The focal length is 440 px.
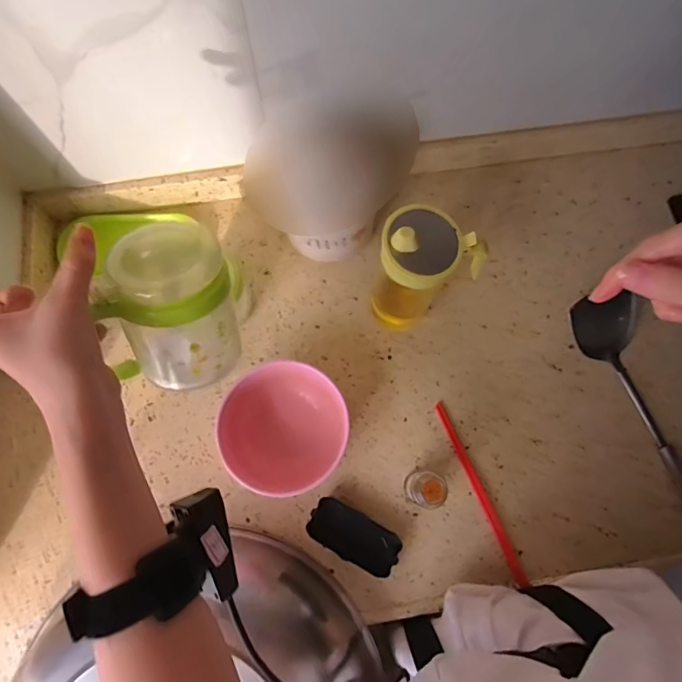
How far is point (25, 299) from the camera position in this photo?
0.938 feet

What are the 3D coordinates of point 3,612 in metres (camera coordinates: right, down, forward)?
(-0.401, 0.323, 0.525)

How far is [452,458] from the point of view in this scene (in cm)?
57.5

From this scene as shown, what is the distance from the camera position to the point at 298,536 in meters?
0.547

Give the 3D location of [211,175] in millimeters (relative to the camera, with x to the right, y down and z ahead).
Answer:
(-181, -231, 619)

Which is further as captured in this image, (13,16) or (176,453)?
(176,453)

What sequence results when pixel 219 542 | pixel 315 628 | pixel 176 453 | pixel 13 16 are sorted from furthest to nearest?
1. pixel 176 453
2. pixel 315 628
3. pixel 13 16
4. pixel 219 542

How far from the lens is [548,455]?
58.0 centimetres

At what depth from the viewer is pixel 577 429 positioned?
1.934 ft

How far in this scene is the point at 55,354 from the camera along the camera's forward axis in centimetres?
24.1

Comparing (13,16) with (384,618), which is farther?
(384,618)

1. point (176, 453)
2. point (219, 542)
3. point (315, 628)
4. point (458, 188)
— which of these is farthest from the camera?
point (458, 188)

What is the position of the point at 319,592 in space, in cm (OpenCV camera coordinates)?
(-2.6, 29.5, 51.7)

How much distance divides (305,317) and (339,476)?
0.715 feet

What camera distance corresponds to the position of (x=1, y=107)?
47.7 centimetres

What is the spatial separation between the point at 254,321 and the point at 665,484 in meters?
0.584

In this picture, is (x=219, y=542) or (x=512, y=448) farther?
(x=512, y=448)

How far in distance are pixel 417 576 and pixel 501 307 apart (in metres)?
0.374

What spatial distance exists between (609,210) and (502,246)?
181 mm

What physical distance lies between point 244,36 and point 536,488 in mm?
614

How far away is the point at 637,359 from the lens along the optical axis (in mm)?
612

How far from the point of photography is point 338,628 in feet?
1.629

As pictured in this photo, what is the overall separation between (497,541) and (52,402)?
51.5 cm
